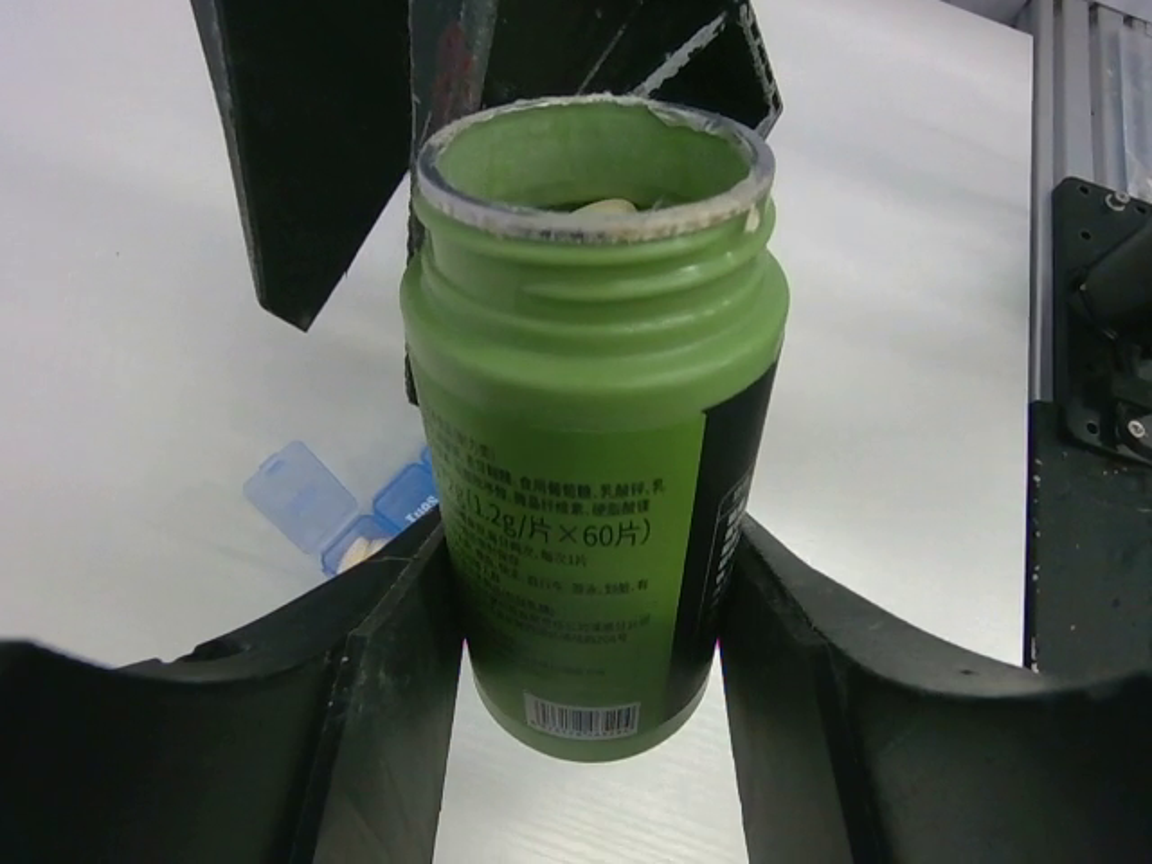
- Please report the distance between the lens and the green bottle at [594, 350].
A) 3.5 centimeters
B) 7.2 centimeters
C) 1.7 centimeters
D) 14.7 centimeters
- B
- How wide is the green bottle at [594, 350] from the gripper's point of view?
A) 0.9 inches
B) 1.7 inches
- B
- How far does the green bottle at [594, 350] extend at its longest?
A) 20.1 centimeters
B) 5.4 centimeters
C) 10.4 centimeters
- C
